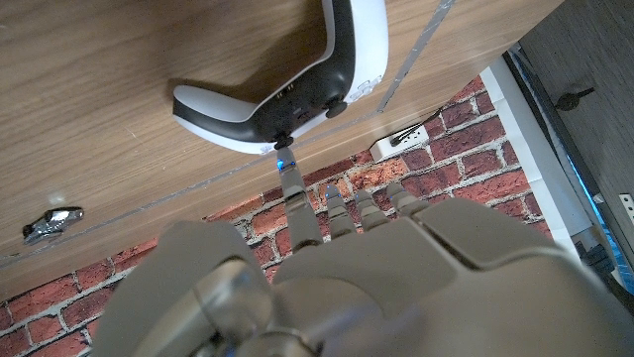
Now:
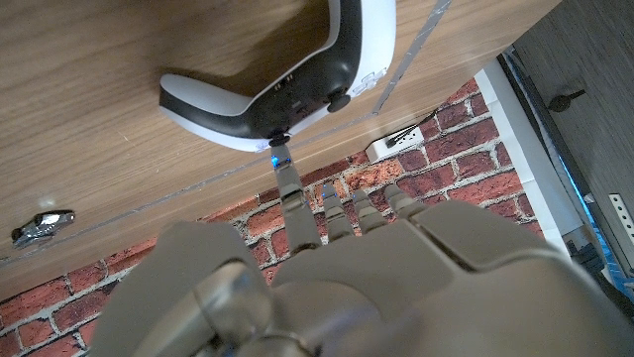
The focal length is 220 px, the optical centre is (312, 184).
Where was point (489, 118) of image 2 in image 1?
[495, 116]
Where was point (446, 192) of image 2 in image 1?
[451, 191]
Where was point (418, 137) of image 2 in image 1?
[423, 136]
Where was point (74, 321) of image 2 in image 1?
[82, 318]
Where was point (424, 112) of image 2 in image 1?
[429, 110]
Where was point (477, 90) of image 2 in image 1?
[483, 88]
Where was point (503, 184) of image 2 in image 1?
[510, 183]
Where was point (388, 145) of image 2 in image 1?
[393, 144]
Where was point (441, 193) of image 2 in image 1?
[446, 192]
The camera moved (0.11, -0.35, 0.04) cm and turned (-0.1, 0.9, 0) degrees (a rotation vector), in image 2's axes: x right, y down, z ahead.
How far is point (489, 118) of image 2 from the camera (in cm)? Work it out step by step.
Same point in image 1: (495, 116)
Lens distortion: small
With the camera's turn undone = (495, 116) rotated by (0.1, -0.9, 0) degrees = (489, 116)
Shift in y = 116 - 118 = -2 px, too small to triangulate
Estimated depth ~ 60.9 cm
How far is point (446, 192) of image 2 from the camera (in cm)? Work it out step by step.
Same point in image 1: (451, 191)
Lens distortion: small
With the camera's turn undone = (451, 191) rotated by (0.1, -0.9, 0) degrees = (446, 191)
Shift in y = 191 - 192 = -1 px, too small to triangulate
Estimated depth ~ 62.5 cm
